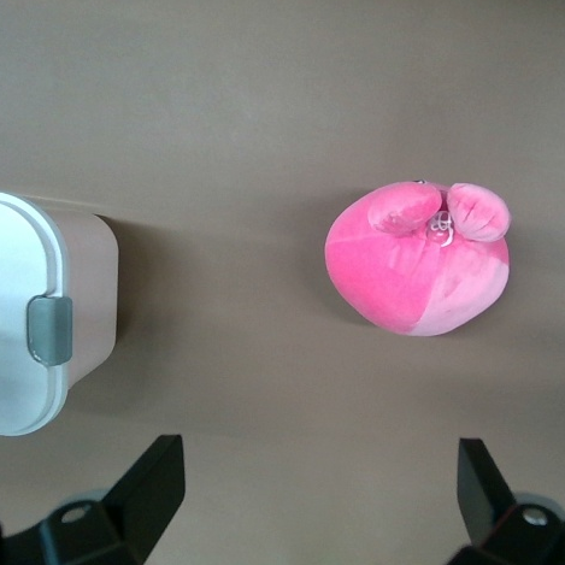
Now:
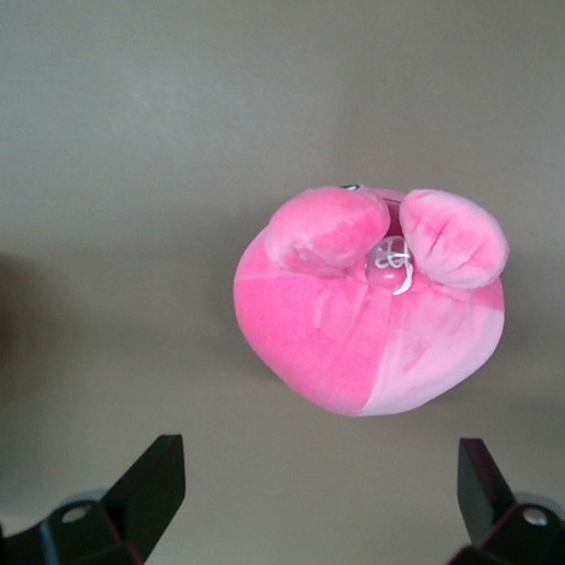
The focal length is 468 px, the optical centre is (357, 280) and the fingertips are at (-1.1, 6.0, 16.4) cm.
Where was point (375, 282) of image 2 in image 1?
[431, 238]
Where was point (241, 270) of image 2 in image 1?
[333, 236]
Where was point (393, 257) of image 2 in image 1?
[441, 223]
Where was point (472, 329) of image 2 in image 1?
[488, 272]
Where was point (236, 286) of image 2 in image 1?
[328, 247]
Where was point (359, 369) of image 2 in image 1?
[418, 293]
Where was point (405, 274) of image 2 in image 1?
[448, 234]
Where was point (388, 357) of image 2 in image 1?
[437, 285]
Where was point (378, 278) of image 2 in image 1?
[433, 236]
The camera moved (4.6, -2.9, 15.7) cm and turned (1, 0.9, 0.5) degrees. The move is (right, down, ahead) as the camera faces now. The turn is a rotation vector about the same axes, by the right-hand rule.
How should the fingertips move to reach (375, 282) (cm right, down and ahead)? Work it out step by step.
In image 1: (431, 238)
Lens distortion: small
With the camera's turn undone = (431, 238) rotated by (-1, -0.9, -0.5) degrees = (423, 246)
Shift in x = 423 - 375 = 48 px
Pixels from centre = 423 - 357 = 66 px
Depth = (focal length * move right - pixels from centre * move ahead) / shift = (468 * 4.6 - 66 * 15.7) / 48 = (2152.8 - 1036.2) / 48 = 1116.6 / 48 = 23.3 cm
Right of the camera = (x - centre x) * depth / focal length = (375 - 357) * 23.3 / 468 = 0.9 cm
Down from the camera = (y - centre y) * depth / focal length = (282 - 280) * 23.3 / 468 = 0.1 cm
From the fingertips = (right, down, depth) - fingertips = (0.9, 0.1, 23.3) - (-1.1, 6.0, 16.4) = (2.0, -5.9, 6.9) cm
Would the fingertips close on that exact spot? no
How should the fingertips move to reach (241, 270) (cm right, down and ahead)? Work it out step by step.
In image 1: (333, 236)
Lens distortion: small
With the camera's turn undone = (333, 236) rotated by (-1, -0.9, -0.5) degrees = (325, 244)
Shift in x = 325 - 241 = 84 px
Pixels from centre = 325 - 357 = -32 px
Depth = (focal length * move right - pixels from centre * move ahead) / shift = (468 * 4.6 - (-32) * 15.7) / 84 = (2152.8 - (-502.4)) / 84 = 2655.2 / 84 = 31.6 cm
Right of the camera = (x - centre x) * depth / focal length = (241 - 357) * 31.6 / 468 = -7.8 cm
Down from the camera = (y - centre y) * depth / focal length = (270 - 280) * 31.6 / 468 = -0.7 cm
From the fingertips = (right, down, depth) - fingertips = (-7.8, -0.7, 31.6) - (-1.1, 6.0, 16.4) = (-6.7, -6.7, 15.2) cm
Would the fingertips close on that exact spot? no
